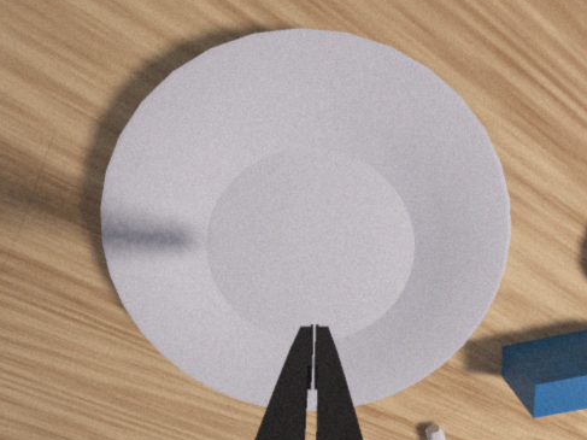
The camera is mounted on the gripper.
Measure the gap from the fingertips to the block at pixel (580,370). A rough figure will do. It's 20 cm.
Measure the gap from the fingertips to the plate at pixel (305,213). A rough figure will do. It's 8 cm.
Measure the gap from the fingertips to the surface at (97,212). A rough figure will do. It's 17 cm.
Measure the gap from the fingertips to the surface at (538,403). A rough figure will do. It's 19 cm.
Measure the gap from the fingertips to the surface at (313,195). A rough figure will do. It's 9 cm.
